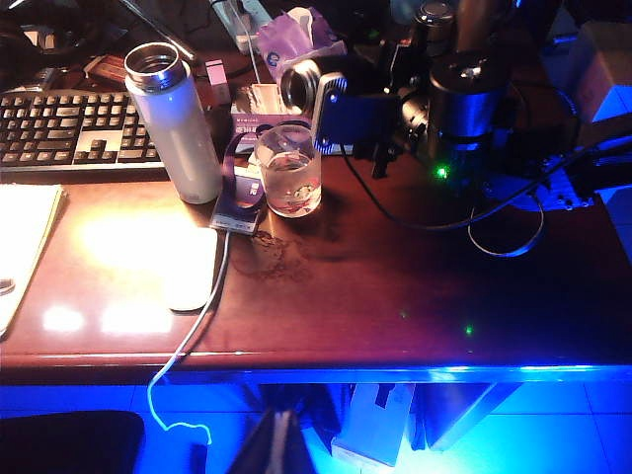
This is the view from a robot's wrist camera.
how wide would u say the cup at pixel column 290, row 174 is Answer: Probably around 2.8 inches.
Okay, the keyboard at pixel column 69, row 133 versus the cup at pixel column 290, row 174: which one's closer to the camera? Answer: The cup is closer.
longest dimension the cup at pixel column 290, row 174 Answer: Estimated 4.6 inches.
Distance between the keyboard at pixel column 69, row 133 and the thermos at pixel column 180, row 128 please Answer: It's about 9.9 inches.
